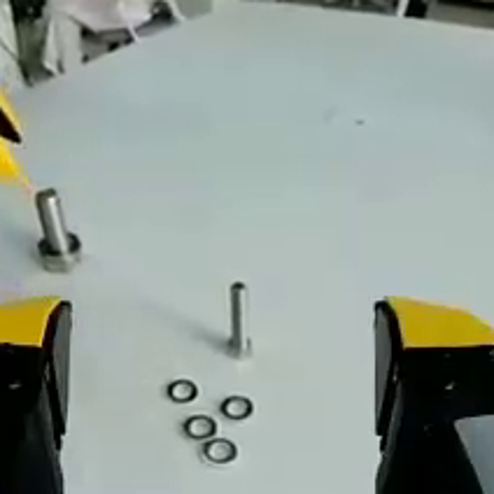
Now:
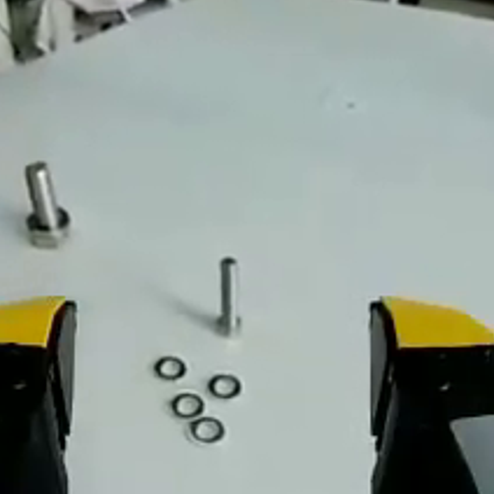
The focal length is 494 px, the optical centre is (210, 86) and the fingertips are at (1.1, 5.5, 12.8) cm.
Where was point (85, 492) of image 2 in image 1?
out of view
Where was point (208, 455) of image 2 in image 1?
[220, 475]
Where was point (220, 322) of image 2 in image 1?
[231, 344]
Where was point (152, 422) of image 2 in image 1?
[164, 443]
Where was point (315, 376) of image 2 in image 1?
[325, 394]
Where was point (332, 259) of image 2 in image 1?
[340, 278]
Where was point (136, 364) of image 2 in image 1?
[148, 387]
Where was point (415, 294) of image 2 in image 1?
[421, 296]
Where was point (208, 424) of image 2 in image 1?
[221, 445]
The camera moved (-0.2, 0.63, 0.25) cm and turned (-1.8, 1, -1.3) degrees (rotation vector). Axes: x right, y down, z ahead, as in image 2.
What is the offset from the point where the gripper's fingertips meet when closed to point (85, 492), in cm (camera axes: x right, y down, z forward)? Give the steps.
Same point in image 1: out of view, so can't triangulate
Estimated depth ≈ 18.0 cm
Right of the camera ≈ -6.4 cm
Down from the camera ≈ 20.6 cm
Offset = (right, down, depth) − fingertips = (-6.4, 20.6, 18.0) − (1.1, 5.5, 12.8) = (-7.5, 15.1, 5.2) cm
Would the fingertips close on that exact spot? no
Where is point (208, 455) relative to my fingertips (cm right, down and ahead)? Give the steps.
Same point in image 1: (220, 475)
Lens distortion: too large to triangulate
Estimated depth ≈ 20.6 cm
Right of the camera ≈ -0.1 cm
Down from the camera ≈ 19.4 cm
Offset = (right, down, depth) − fingertips = (-0.1, 19.4, 20.6) − (1.1, 5.5, 12.8) = (-1.2, 13.9, 7.8) cm
Would the fingertips close on that exact spot? no
